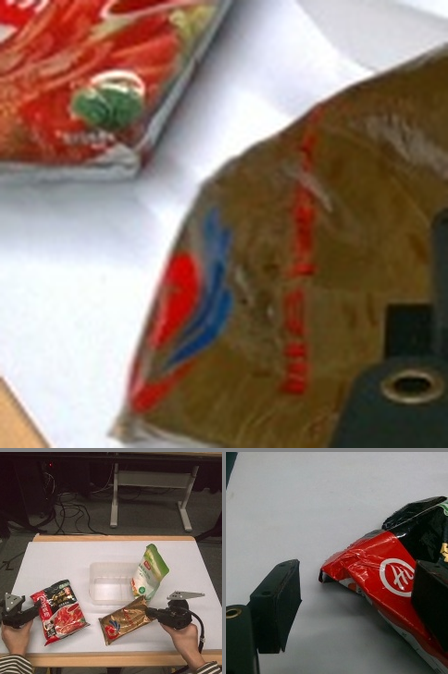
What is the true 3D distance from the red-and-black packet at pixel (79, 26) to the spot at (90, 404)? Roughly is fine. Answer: ~16 centimetres
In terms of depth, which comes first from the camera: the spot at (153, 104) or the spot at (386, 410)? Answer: the spot at (386, 410)
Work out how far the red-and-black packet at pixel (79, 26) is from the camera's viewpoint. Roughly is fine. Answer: ~33 centimetres
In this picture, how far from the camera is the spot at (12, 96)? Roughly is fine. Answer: ~31 centimetres
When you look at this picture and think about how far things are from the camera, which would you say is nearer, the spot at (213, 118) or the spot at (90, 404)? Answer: the spot at (90, 404)
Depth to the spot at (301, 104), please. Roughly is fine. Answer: ~28 centimetres
